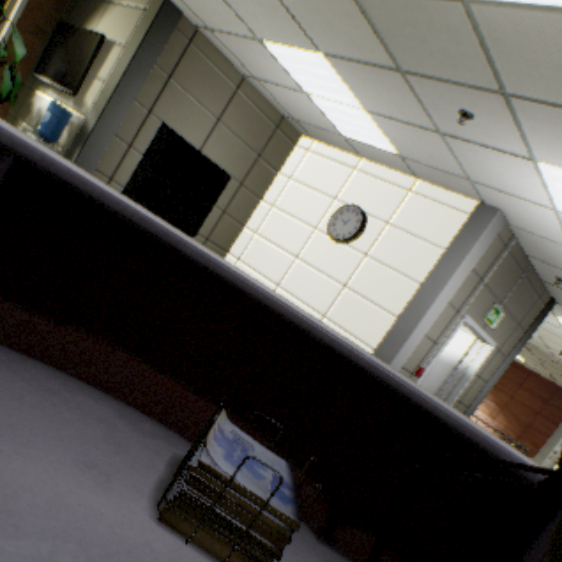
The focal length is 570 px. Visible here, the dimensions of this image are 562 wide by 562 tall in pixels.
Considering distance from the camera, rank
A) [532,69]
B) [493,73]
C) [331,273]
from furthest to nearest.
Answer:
1. [331,273]
2. [493,73]
3. [532,69]

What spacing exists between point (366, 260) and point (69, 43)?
5.10m

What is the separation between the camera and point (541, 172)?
5600 millimetres

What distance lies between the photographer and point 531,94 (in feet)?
14.8

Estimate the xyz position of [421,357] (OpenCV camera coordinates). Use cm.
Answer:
(180, 106, 770)

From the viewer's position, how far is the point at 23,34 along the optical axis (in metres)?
8.56

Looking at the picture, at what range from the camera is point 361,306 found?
7.73m

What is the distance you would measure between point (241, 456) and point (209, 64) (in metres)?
7.55

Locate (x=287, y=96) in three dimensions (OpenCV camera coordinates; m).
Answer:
(0.02, -2.40, 7.95)

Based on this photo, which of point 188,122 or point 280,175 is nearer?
point 188,122

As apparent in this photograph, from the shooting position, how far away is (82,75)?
7466 mm

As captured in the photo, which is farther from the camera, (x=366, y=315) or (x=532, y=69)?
(x=366, y=315)

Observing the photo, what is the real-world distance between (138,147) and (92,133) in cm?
70

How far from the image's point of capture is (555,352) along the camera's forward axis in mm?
14429

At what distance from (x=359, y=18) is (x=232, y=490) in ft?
15.5

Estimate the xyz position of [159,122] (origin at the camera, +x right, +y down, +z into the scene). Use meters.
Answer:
(-1.66, -2.06, 7.66)

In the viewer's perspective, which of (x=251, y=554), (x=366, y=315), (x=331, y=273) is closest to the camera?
(x=251, y=554)

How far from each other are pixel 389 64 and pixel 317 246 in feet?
11.3

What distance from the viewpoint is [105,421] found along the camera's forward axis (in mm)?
1161

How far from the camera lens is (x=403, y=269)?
24.9ft

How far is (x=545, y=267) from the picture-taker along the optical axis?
8.33m

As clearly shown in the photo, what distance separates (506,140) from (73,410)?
5115 millimetres

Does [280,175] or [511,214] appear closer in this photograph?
[511,214]
